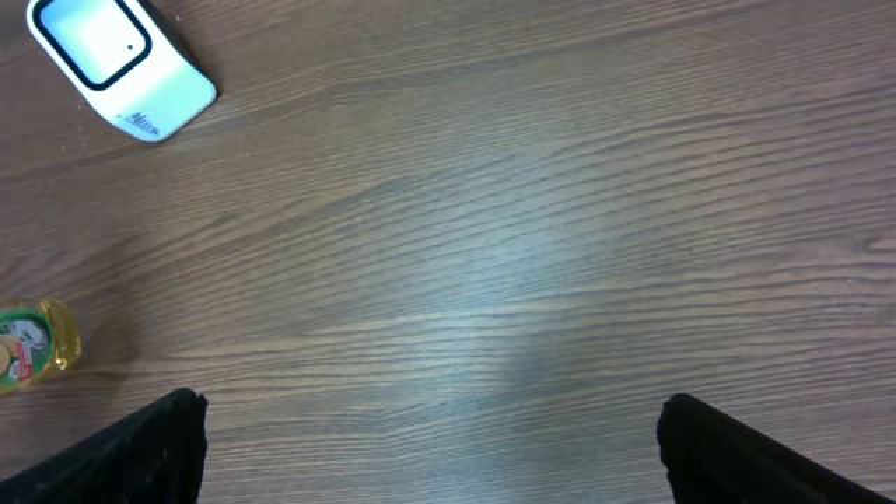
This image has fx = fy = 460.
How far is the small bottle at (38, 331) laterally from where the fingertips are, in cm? Taken left-right from the claw, the small bottle at (38, 331) is located 29.7 centimeters to the left.
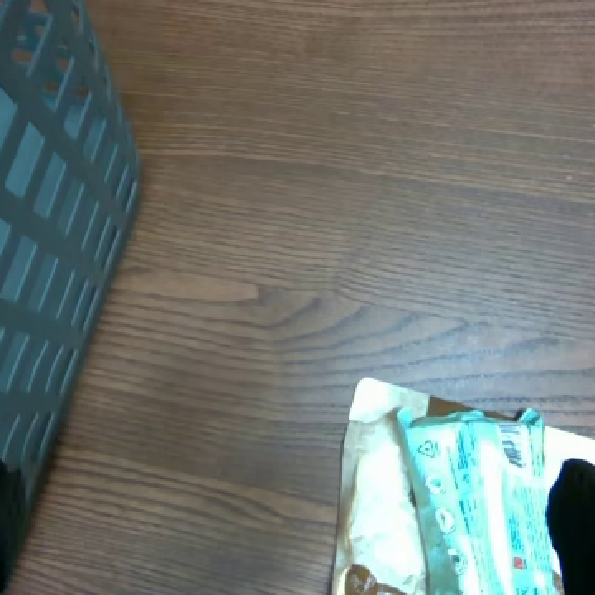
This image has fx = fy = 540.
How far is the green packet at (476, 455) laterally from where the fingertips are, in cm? Taken left-right from the claw, the green packet at (476, 455) is located 10.9 centimeters to the right.
